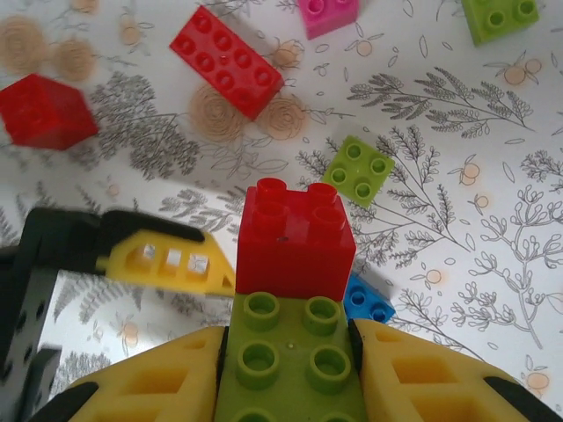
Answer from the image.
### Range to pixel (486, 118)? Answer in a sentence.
Seen from the camera, pixel (486, 118) lies at a depth of 0.205 m.

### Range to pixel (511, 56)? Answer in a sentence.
Seen from the camera, pixel (511, 56) lies at a depth of 0.200 m.

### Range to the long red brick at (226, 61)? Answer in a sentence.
Seen from the camera, the long red brick at (226, 61) lies at a depth of 0.199 m.

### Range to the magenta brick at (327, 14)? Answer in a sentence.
Seen from the camera, the magenta brick at (327, 14) lies at a depth of 0.191 m.

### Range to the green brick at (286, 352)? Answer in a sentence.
Seen from the camera, the green brick at (286, 352) lies at a depth of 0.081 m.

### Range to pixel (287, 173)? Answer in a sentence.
Seen from the camera, pixel (287, 173) lies at a depth of 0.221 m.

